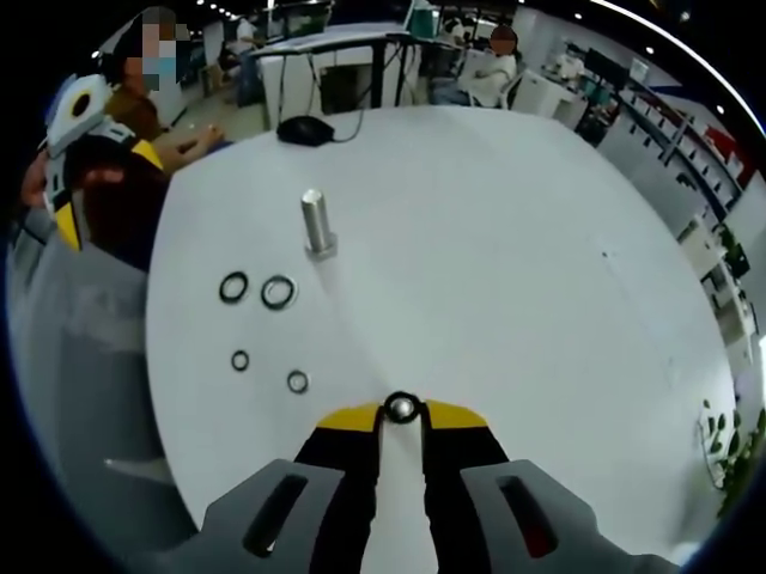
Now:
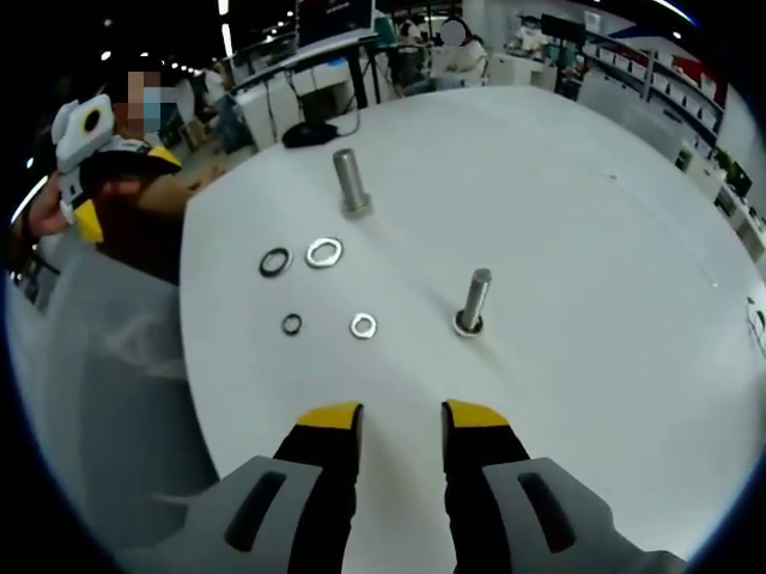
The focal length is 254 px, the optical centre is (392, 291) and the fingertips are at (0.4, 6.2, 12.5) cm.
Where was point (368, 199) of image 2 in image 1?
[333, 240]
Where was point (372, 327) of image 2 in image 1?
[306, 384]
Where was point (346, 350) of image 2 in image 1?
[281, 399]
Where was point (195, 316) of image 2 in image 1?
[159, 322]
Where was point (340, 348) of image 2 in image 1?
[277, 396]
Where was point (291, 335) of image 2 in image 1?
[238, 371]
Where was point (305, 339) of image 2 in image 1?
[249, 379]
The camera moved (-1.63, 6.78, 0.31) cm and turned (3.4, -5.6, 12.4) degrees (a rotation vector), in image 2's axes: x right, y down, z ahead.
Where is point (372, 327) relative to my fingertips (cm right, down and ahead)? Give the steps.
Match in image 1: (306, 384)
Lens distortion: too large to triangulate
Depth: about 17.5 cm
Right of the camera = (x - centre x) * depth / focal length = (372 - 392) * 17.5 / 254 = -1.4 cm
Down from the camera = (y - centre y) * depth / focal length = (327 - 291) * 17.5 / 254 = 2.5 cm
Offset = (right, down, depth) - fingertips = (-1.4, 2.5, 17.5) - (0.4, 6.2, 12.5) = (-1.8, -3.7, 5.0) cm
Would the fingertips close on that exact spot? no
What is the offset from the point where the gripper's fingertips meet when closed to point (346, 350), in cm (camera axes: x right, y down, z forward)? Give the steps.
Match in image 1: (281, 399)
Lens distortion: too large to triangulate
Depth: about 16.7 cm
Right of the camera = (x - centre x) * depth / focal length = (346 - 392) * 16.7 / 254 = -3.0 cm
Down from the camera = (y - centre y) * depth / focal length = (350 - 291) * 16.7 / 254 = 3.9 cm
Offset = (right, down, depth) - fingertips = (-3.0, 3.9, 16.7) - (0.4, 6.2, 12.5) = (-3.4, -2.3, 4.2) cm
Would the fingertips close on that exact spot? no
